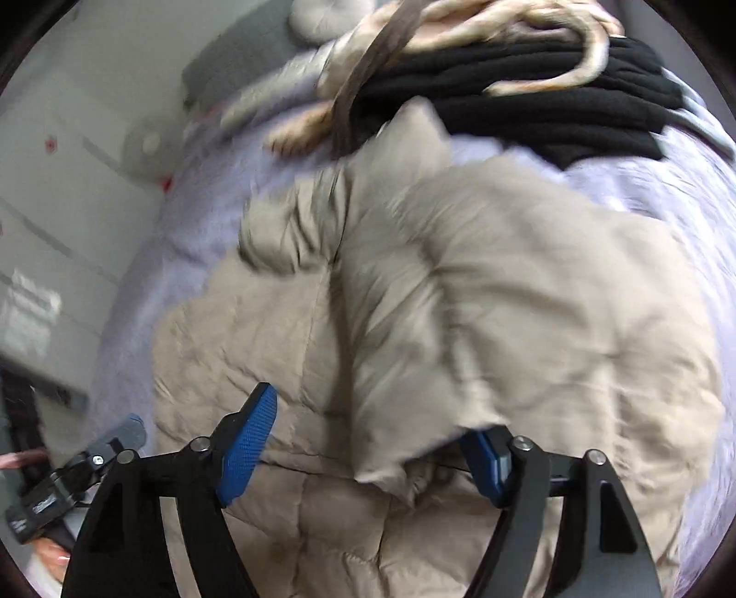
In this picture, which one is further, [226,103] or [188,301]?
[226,103]

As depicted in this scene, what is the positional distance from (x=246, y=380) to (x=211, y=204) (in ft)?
2.015

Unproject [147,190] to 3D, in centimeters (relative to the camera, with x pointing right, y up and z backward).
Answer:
(-147.5, 85.5, -139.7)

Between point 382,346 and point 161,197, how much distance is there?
218.6cm

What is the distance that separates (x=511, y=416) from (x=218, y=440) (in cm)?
9.5

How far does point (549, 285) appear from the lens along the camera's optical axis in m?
0.085

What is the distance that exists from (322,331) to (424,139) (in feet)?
0.470

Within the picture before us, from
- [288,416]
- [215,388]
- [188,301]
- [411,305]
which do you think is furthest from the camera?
[188,301]

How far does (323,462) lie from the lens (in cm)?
16.1

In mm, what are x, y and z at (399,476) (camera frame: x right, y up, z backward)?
(16, -67, -103)

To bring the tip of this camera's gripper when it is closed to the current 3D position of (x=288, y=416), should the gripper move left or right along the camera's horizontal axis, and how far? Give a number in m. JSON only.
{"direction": "left", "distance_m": 0.047}

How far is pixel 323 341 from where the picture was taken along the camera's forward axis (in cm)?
16.6

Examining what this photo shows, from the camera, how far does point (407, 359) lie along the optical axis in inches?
4.18

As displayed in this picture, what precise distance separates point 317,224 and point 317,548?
234mm

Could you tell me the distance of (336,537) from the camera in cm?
13.2

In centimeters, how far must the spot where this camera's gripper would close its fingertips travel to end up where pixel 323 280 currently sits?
8.7

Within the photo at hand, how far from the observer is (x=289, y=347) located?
0.579ft

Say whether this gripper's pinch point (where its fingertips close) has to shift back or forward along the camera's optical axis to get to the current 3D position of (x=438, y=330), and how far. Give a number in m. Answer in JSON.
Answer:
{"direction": "back", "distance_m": 0.026}

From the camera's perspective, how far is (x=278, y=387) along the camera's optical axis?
0.171m

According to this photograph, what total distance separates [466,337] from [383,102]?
0.279 meters

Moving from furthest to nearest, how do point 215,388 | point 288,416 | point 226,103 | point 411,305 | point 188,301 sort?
point 226,103 > point 188,301 > point 215,388 > point 288,416 > point 411,305

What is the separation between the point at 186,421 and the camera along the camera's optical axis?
250mm

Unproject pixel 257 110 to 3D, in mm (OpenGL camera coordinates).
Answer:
(-332, 656, -692)

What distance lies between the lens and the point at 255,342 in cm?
19.6

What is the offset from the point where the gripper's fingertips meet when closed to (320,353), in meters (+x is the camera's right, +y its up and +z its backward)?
(-0.025, 0.013, -0.034)

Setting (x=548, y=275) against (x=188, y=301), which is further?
(x=188, y=301)

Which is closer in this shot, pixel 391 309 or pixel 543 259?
pixel 543 259
